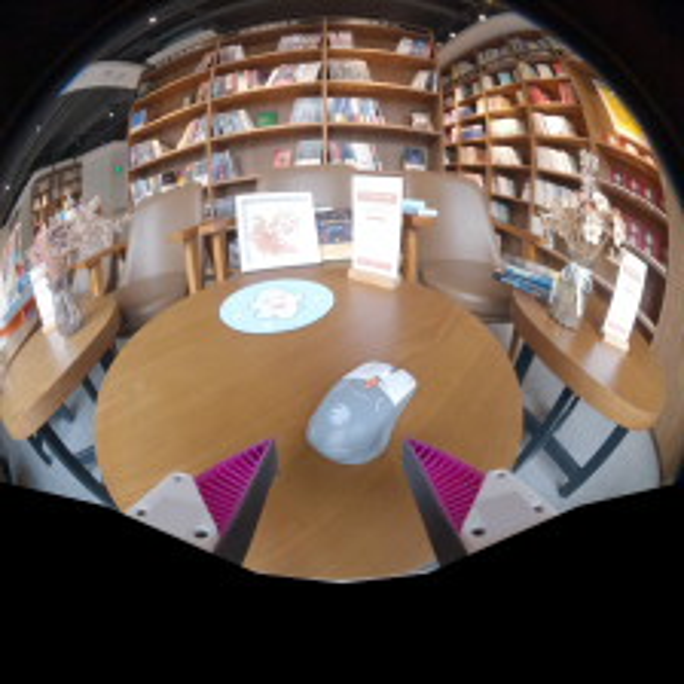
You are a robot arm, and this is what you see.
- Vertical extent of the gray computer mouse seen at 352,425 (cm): 3.7
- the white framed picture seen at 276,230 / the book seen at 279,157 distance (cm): 137.9
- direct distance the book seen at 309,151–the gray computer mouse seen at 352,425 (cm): 197.4
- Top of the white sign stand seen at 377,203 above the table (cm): 20.3
